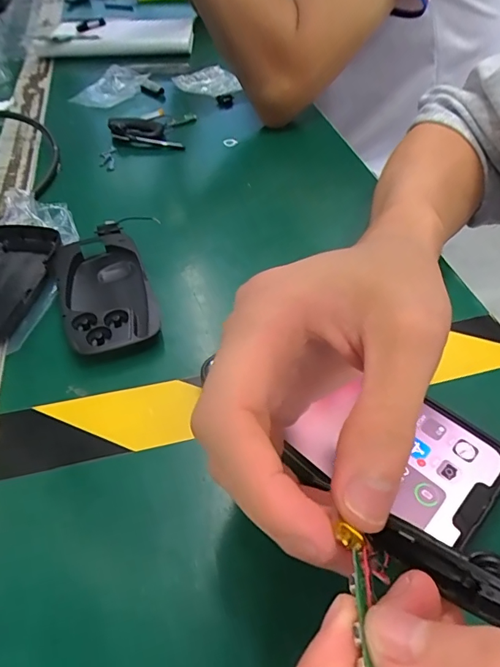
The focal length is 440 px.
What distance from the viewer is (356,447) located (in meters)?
0.126

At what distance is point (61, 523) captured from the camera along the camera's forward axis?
0.198 m

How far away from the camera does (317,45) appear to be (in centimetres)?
39.9

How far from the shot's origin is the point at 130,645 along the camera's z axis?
0.167 m

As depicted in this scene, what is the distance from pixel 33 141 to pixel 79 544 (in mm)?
430

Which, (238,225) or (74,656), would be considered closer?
(74,656)

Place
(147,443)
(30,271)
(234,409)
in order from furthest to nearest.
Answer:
(30,271) → (147,443) → (234,409)

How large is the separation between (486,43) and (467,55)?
0.027 meters

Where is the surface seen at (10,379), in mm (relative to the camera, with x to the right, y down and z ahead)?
(-137, 27, 252)

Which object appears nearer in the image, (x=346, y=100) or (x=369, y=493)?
(x=369, y=493)

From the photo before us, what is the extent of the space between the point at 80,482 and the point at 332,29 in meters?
0.422

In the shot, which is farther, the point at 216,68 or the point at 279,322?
the point at 216,68

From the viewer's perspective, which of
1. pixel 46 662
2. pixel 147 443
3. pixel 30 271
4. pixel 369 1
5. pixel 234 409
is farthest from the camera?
pixel 369 1

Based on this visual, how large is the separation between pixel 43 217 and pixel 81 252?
56mm

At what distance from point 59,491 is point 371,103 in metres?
0.592

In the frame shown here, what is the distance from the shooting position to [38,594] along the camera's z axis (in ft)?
0.589

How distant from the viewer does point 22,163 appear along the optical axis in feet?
1.380

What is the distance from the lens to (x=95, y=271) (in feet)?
1.002

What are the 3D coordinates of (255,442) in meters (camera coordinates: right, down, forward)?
(0.002, 0.029, 0.118)

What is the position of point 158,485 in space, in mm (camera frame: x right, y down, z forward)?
(-44, 72, 209)

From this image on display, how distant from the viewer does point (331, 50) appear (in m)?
0.409

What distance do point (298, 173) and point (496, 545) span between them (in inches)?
17.87

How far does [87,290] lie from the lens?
0.941ft
